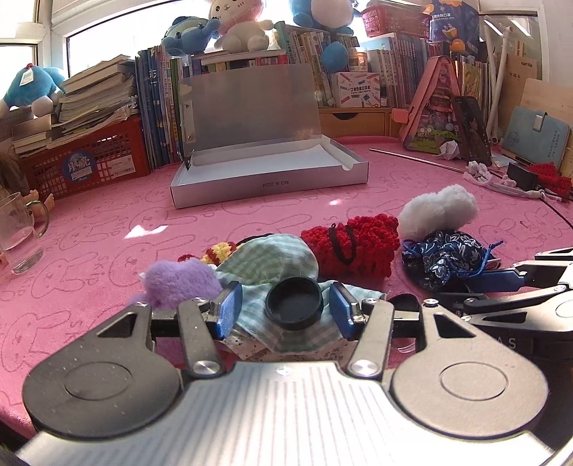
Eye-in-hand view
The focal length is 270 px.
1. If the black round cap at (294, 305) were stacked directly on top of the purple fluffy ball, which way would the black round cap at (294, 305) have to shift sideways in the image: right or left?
left
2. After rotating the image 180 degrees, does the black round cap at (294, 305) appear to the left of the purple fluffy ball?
yes
